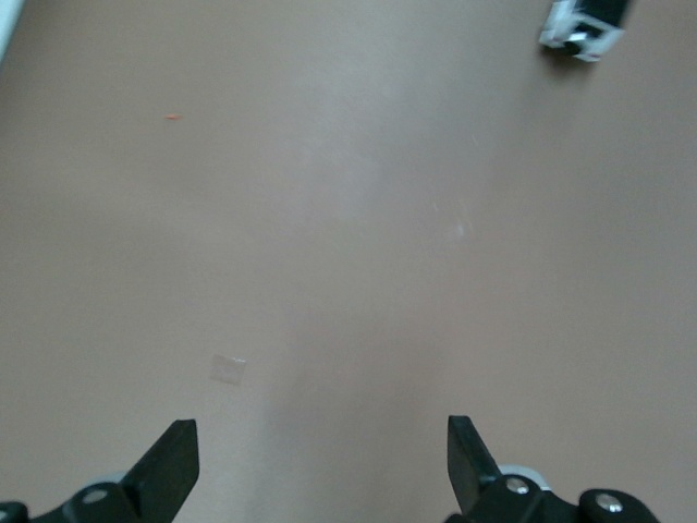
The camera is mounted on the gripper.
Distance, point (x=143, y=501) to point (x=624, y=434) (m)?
My estimate is 0.433 m.

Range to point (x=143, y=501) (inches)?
I'd estimate 4.4 in.

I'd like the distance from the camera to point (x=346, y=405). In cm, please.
It's roughly 38.8 cm from the lens.

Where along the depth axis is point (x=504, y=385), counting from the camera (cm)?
Looks like 39.2 cm.

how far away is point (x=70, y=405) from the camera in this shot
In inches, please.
Close to 15.0 in.

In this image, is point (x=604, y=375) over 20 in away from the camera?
No.

